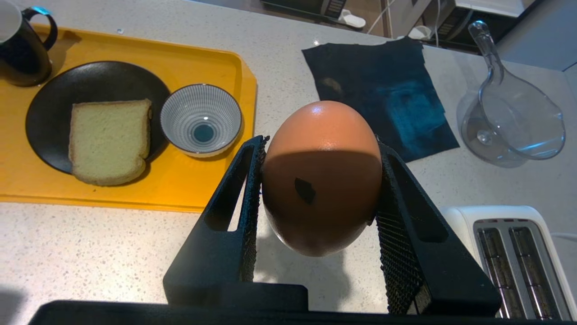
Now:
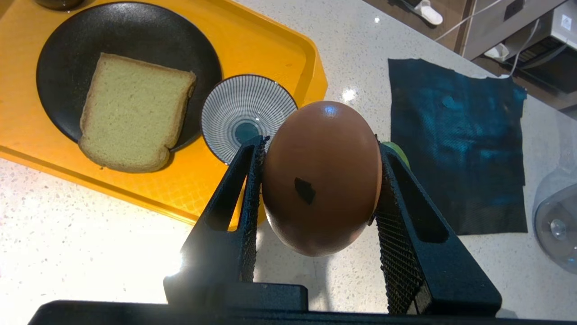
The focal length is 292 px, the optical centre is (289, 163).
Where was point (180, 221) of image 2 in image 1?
[169, 214]
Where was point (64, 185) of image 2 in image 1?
[68, 211]
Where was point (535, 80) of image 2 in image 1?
[459, 45]
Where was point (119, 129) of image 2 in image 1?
[101, 154]
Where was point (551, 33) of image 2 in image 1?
[456, 4]
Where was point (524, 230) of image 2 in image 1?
[457, 145]
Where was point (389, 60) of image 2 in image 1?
[303, 51]
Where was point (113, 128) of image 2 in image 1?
[96, 155]
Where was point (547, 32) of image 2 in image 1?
[453, 4]
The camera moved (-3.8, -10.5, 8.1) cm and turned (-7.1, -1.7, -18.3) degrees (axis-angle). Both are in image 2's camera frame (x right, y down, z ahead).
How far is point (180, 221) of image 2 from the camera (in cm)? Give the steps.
Same point in image 1: (169, 214)
Lens distortion: small
Corrected for the turn = (169, 214) rotated by (7.1, 1.7, 18.3) degrees = (175, 140)
Shift in y = 140 - 221 = -81 px
Pixels from centre = 140 - 163 = -23 px
Depth = (focal length * move down - pixels from centre * move ahead) / shift = (292 * (-10.5) - (-23) * 8.1) / (-81) = (-3066 - (-186.3)) / (-81) = -2879.7 / (-81) = 35.6 cm
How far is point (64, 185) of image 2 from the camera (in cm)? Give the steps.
Same point in image 1: (68, 211)
Lens distortion: small
Corrected for the turn = (68, 211) rotated by (7.1, 1.7, 18.3) degrees = (83, 106)
Shift in y = 106 - 185 = -79 px
Pixels from centre = 106 - 163 = -57 px
Depth = (focal length * move down - pixels from centre * move ahead) / shift = (292 * (-10.5) - (-57) * 8.1) / (-79) = (-3066 - (-461.7)) / (-79) = -2604.3 / (-79) = 33.0 cm
